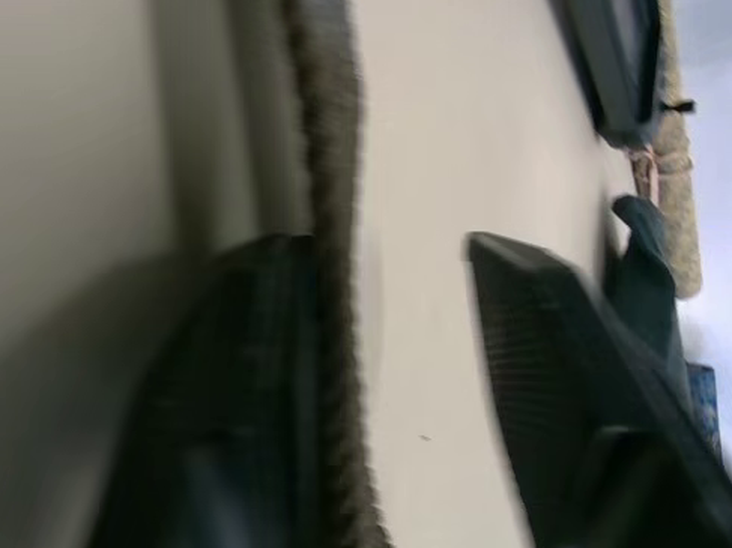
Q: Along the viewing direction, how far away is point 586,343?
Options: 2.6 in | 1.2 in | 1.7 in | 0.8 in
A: 2.6 in
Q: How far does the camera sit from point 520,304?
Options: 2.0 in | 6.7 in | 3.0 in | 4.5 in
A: 3.0 in
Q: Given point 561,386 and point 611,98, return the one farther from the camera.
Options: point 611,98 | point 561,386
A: point 611,98
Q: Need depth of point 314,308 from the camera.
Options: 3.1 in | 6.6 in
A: 3.1 in
